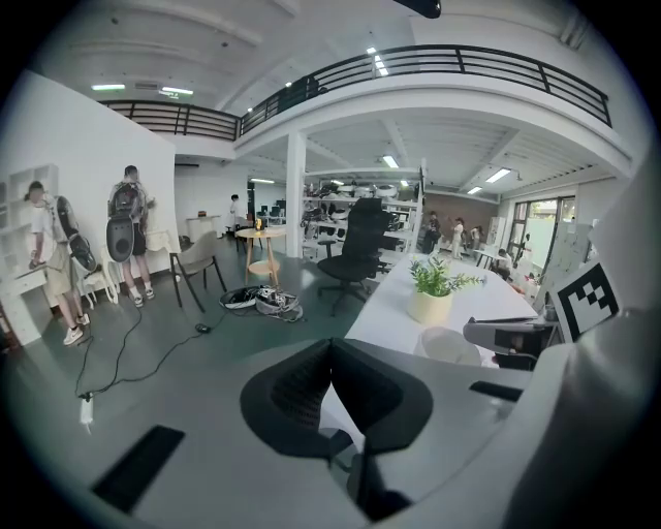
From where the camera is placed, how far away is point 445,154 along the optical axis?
4141mm

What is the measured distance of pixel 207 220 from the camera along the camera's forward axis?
6.777m

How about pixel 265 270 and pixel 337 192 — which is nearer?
pixel 265 270

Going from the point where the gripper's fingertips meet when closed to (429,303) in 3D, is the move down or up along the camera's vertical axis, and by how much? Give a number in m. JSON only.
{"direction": "down", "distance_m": 0.096}

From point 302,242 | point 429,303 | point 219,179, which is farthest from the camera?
point 219,179

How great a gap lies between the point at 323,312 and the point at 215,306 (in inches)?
68.72

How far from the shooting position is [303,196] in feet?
12.962

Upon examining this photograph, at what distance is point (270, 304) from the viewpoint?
6.887 feet

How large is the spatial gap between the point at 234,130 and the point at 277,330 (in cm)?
798.0

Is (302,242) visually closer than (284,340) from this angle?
No

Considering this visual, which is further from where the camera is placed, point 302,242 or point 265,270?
point 302,242

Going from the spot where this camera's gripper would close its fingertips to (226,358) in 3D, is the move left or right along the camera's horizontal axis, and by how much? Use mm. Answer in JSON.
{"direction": "left", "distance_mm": 1118}

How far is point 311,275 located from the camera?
350.9 cm

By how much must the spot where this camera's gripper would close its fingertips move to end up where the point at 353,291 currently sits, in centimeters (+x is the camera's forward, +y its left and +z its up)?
(246.4, -39.3, -46.9)

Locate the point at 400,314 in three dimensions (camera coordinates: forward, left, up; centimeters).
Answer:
(55.8, -27.2, -20.8)

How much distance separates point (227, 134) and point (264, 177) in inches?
145.99

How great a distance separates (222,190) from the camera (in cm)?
704.6

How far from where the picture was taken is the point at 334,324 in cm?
200.9

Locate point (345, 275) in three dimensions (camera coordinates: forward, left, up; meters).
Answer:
(2.021, -0.205, -0.191)

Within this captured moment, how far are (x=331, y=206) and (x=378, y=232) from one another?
8.038 ft

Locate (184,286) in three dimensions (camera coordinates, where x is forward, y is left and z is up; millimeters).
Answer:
(2578, 3046, -549)

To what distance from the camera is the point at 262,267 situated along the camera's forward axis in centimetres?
268.4

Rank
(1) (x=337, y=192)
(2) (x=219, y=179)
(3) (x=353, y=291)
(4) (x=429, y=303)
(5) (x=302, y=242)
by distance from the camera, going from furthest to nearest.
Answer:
(2) (x=219, y=179)
(5) (x=302, y=242)
(1) (x=337, y=192)
(3) (x=353, y=291)
(4) (x=429, y=303)

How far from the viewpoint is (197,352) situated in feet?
4.320

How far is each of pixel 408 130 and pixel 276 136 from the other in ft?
12.505

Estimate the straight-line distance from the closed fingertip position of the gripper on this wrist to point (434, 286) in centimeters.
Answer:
54.9

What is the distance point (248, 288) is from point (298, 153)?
11.712ft
